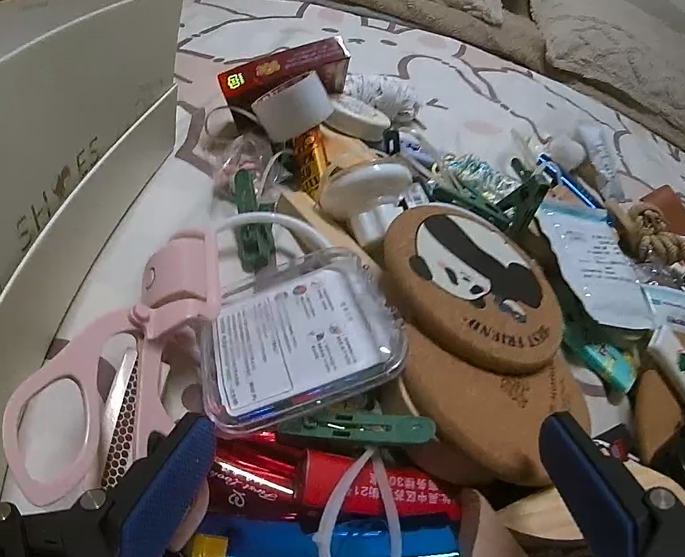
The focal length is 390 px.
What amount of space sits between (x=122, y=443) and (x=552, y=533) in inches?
5.90

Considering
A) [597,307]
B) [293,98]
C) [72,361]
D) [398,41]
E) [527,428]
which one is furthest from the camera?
[398,41]

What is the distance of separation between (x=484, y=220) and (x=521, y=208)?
26 mm

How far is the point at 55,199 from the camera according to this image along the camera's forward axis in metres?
0.125

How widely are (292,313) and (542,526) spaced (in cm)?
12.6

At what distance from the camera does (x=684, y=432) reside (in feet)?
0.396

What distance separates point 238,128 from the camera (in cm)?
26.5

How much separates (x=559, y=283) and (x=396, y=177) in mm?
111

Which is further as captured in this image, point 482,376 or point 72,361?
point 482,376

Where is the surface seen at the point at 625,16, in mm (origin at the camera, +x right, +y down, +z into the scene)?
(670, -672, 595)

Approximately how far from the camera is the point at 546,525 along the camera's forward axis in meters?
0.102

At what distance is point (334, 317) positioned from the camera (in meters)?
0.148

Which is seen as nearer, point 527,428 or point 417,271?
point 527,428

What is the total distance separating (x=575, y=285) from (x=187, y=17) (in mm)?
600

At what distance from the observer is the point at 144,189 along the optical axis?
218 millimetres

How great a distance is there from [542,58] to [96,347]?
2.760ft

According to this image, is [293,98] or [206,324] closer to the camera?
[206,324]

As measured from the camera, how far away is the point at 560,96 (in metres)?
0.528

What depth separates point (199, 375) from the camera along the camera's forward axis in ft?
0.485

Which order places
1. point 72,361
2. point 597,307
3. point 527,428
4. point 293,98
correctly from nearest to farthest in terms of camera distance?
point 72,361 < point 527,428 < point 597,307 < point 293,98

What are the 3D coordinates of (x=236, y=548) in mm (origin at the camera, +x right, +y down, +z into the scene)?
(-34, 81, 94)

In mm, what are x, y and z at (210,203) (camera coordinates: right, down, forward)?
(-78, -44, 216)

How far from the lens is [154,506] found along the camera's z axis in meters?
0.071
